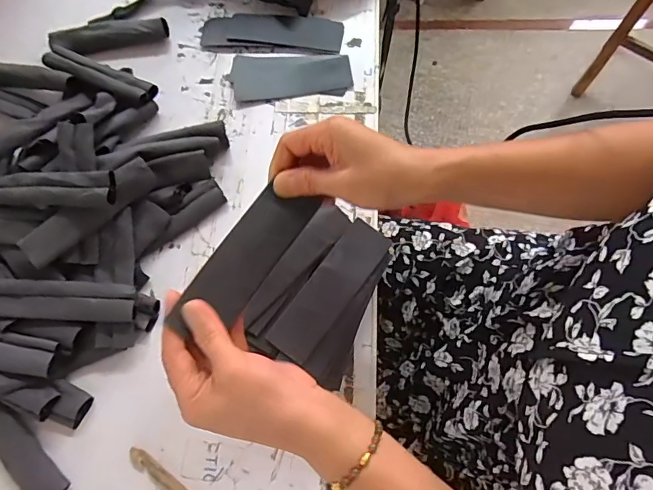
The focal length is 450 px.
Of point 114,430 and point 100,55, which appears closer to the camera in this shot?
point 114,430

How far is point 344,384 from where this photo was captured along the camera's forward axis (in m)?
0.461

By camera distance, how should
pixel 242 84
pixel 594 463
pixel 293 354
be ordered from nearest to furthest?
pixel 594 463 < pixel 293 354 < pixel 242 84

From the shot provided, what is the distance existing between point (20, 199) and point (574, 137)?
532 mm

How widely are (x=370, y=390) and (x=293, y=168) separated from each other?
0.789 ft

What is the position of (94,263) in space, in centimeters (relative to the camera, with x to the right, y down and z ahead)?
(-24.8, 2.0, 48.3)

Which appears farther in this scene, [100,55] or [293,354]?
[100,55]

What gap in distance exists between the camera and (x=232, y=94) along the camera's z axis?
575mm

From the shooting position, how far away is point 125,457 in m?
0.447

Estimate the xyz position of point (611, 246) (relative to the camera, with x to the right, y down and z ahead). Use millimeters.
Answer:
(176, 1, 280)

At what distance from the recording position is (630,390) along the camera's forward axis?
22.6 cm

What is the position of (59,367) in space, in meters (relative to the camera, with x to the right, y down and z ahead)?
(-0.274, 0.126, 0.465)

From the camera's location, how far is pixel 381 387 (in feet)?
2.059

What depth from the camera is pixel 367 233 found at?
1.480 ft

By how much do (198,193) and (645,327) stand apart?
43.4 cm

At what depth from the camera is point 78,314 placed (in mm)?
463

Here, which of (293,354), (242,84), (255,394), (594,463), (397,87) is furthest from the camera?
(397,87)

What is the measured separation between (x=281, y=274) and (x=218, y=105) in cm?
25.7

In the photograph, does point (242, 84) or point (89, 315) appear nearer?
point (89, 315)

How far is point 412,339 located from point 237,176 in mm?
316

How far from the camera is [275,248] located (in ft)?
1.194

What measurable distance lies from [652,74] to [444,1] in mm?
697

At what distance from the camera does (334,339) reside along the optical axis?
17.53 inches
